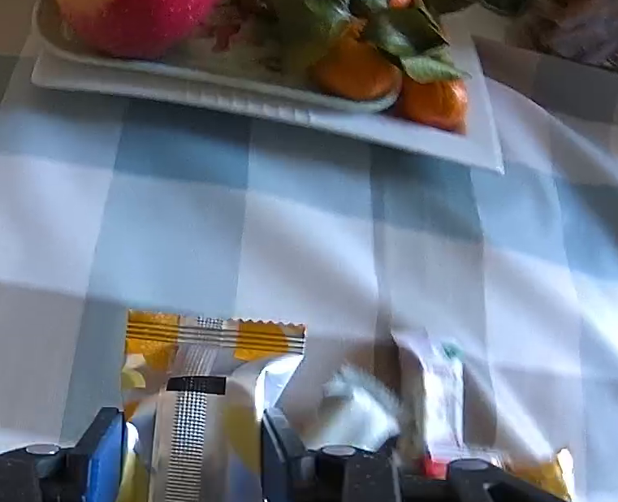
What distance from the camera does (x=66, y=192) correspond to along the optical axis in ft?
0.846

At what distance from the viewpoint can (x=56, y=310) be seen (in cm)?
23.3

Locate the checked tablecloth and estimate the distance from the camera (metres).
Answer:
[29,208], 0.249 metres

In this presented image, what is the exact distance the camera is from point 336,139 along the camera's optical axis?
316mm

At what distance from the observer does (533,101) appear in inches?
15.13

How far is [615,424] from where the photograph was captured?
295 mm

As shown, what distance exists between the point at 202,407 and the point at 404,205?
0.643ft

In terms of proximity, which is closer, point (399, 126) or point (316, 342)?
point (316, 342)

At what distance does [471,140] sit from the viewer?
0.322 metres

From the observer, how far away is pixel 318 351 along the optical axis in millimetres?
261

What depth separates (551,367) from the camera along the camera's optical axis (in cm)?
29.7

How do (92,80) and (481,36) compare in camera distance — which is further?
(481,36)

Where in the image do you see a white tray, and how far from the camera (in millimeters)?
(257, 98), 286 millimeters

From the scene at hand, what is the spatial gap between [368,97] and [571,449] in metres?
0.204

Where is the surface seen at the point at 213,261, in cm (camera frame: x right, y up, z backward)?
(-4.2, -0.5, -26.4)

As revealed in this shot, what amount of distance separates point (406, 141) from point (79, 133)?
0.533 ft

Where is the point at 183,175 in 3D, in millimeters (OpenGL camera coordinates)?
(-58, 36, -279)

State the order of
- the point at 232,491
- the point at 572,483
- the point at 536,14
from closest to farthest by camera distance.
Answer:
the point at 232,491
the point at 572,483
the point at 536,14

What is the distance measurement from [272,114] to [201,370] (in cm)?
16.7
